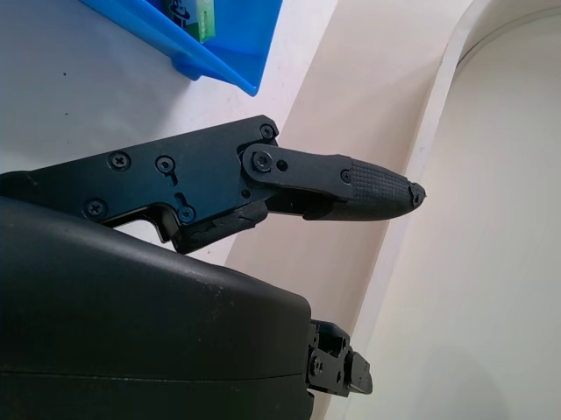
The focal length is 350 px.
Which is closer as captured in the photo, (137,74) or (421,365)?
(137,74)

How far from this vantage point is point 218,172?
3.22 inches

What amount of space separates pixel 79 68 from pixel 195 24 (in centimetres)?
8.9

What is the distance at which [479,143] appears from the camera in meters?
0.679

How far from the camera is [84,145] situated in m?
0.244

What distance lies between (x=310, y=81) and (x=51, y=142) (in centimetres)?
52.2

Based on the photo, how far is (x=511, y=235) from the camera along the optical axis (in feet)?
2.051

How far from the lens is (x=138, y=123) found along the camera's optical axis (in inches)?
11.16

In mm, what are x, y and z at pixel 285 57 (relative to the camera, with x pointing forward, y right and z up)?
(507, -4, 227)

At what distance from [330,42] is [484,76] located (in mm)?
332

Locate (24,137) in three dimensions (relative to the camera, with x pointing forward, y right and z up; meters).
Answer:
(0.206, -0.159, 0.044)

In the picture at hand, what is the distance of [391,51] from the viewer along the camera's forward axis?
646mm

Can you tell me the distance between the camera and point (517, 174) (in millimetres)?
649

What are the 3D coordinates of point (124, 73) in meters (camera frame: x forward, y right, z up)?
(0.257, -0.123, 0.103)

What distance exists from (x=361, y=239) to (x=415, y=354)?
0.231 m

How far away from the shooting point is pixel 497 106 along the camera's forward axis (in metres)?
0.688

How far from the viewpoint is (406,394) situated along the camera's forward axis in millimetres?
592

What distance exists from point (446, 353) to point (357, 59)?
55.8 cm

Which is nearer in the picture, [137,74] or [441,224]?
[137,74]

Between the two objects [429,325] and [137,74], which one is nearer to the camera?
[137,74]
